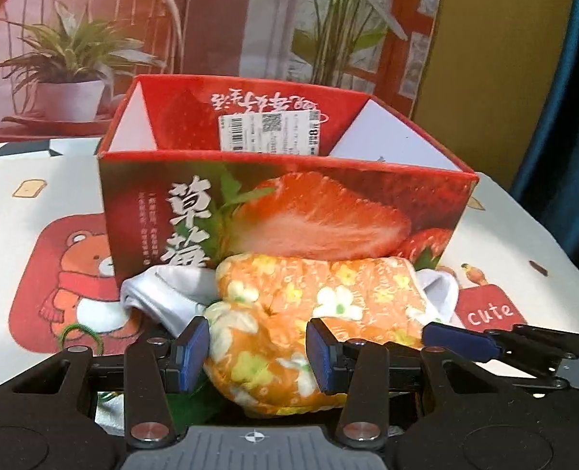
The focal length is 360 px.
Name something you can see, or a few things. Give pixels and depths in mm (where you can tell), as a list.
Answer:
- orange floral cloth (310, 315)
- strawberry box (286, 219): 262 mm

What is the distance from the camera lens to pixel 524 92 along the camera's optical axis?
62.3 centimetres

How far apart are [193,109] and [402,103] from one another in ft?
1.70

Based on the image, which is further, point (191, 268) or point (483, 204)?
point (483, 204)

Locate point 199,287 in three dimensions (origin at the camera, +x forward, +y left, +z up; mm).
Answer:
(263, 67, -40)

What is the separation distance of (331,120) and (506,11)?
0.53m

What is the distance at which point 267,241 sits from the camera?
270 millimetres

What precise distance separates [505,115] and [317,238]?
2.188 feet

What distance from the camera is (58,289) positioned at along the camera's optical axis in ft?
0.86

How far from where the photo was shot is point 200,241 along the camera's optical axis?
25.5cm

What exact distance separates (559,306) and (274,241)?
39.1 cm

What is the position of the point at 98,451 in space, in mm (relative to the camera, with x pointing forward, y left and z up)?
(48, 32, -38)

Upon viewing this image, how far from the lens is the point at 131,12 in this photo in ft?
1.66

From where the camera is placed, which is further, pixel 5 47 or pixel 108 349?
pixel 5 47

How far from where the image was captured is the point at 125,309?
10.44 inches

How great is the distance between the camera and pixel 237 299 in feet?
0.79

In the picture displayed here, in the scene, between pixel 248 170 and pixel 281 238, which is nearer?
pixel 248 170

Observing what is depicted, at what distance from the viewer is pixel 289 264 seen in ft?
0.89
